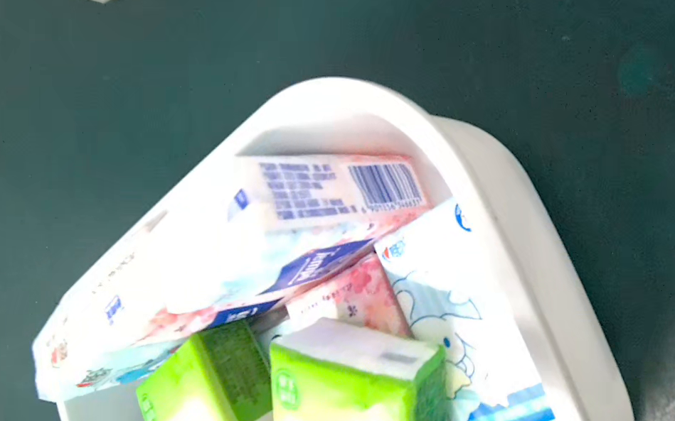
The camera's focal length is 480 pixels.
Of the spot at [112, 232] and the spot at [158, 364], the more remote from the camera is the spot at [112, 232].
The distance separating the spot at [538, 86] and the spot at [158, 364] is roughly 7.2 inches.
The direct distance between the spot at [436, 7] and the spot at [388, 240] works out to 3.4 inches.
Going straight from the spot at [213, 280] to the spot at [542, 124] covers 4.6 inches.
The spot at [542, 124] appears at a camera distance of 6.2 inches.
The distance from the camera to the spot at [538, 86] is 6.2 inches.
